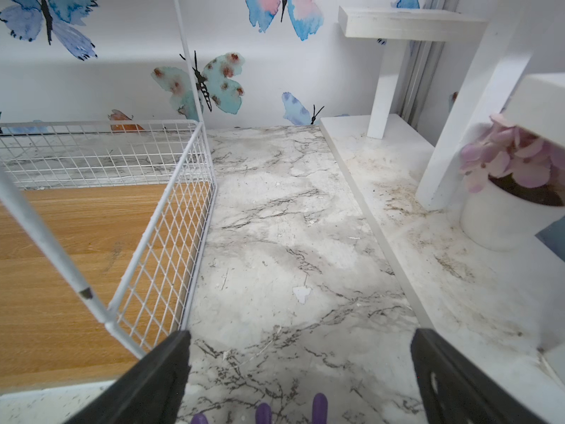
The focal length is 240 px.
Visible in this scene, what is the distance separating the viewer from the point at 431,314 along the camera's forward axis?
17.1 centimetres

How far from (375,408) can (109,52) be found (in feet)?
1.75

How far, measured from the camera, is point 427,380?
0.08 metres

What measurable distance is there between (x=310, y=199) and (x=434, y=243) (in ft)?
0.45

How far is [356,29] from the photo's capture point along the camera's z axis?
0.25 m

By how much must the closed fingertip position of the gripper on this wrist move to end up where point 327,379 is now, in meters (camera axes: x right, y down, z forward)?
(0.024, 0.053, 0.061)

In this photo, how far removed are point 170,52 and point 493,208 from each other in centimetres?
47.1

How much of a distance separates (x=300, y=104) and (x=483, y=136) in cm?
31.2

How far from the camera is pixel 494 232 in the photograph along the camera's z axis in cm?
19.7

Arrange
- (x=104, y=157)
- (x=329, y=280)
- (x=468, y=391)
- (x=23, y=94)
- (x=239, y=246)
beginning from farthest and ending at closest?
(x=23, y=94), (x=104, y=157), (x=239, y=246), (x=329, y=280), (x=468, y=391)

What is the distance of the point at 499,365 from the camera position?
0.15m

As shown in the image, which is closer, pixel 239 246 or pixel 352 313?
pixel 352 313

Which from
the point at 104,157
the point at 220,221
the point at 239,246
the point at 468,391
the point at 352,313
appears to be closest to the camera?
the point at 468,391

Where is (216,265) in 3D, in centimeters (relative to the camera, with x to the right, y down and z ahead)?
(-6.0, 4.6, 22.2)

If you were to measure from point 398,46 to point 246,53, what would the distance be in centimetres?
23.4

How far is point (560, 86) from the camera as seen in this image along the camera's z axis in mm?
80

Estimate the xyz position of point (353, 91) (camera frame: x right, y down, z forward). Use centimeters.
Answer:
(13.4, -21.1, 43.5)

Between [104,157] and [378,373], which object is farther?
[104,157]

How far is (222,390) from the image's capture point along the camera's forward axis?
6.07 inches

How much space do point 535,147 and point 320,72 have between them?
34.0 centimetres

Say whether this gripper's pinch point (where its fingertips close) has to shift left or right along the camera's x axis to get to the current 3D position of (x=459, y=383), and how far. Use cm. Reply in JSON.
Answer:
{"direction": "right", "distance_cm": 4.5}

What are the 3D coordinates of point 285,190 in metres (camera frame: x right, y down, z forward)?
(0.005, -0.025, 0.298)

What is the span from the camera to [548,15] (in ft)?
0.48

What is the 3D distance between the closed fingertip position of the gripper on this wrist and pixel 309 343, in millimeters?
87

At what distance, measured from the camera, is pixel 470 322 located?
0.543ft

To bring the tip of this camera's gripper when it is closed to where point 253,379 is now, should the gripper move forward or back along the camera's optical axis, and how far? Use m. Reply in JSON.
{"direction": "forward", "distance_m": 0.063}
